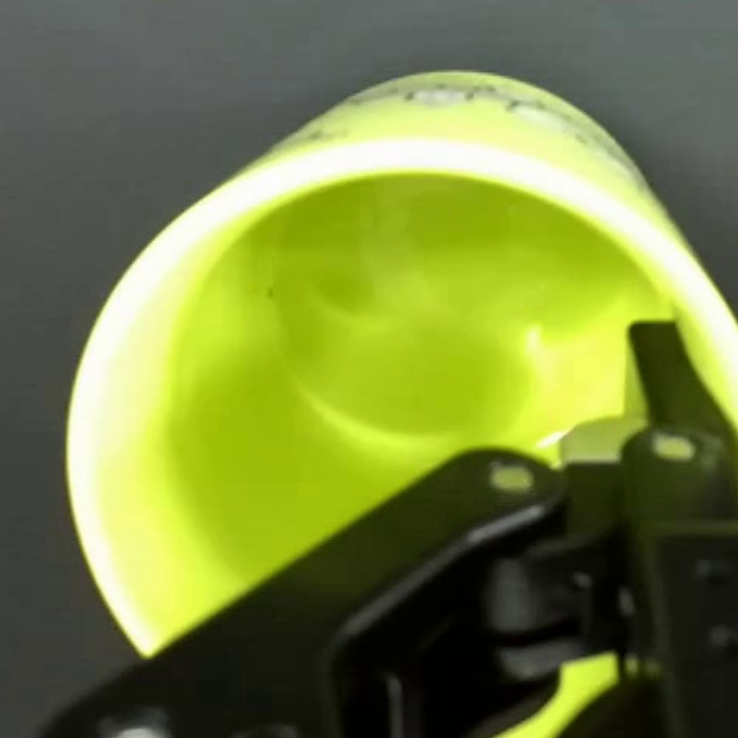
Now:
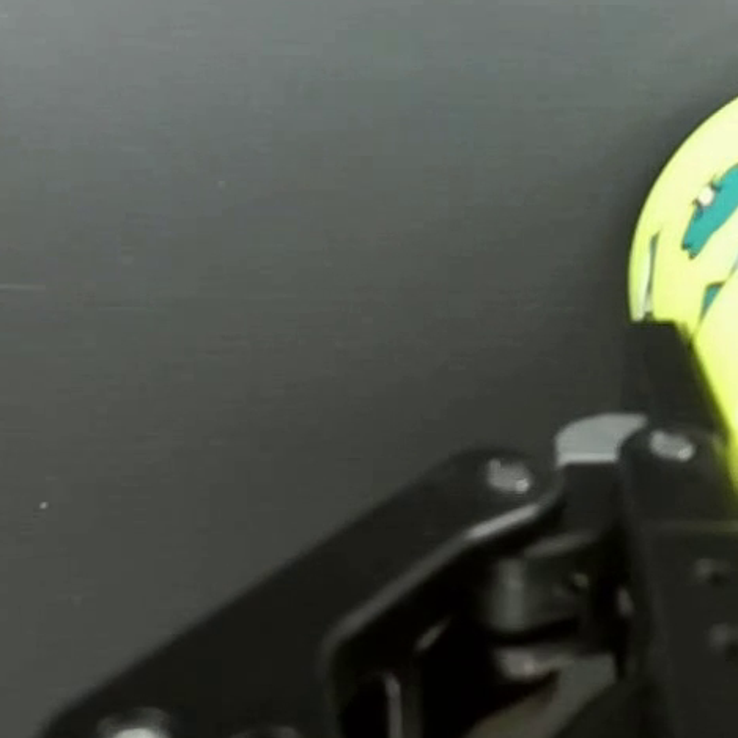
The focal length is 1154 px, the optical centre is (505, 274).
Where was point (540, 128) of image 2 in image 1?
hidden
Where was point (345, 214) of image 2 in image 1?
hidden
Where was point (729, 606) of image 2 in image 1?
on the gripper
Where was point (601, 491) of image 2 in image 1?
on the gripper
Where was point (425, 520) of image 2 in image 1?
on the gripper
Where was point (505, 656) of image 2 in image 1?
on the gripper
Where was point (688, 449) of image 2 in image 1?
on the gripper
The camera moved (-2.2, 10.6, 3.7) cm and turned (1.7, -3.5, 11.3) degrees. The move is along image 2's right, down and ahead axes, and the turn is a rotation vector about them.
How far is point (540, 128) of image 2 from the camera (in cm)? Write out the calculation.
In image 1: hidden, so can't triangulate
Depth ≈ 23.8 cm
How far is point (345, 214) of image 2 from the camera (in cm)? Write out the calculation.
In image 1: hidden, so can't triangulate
Depth ≈ 24.6 cm
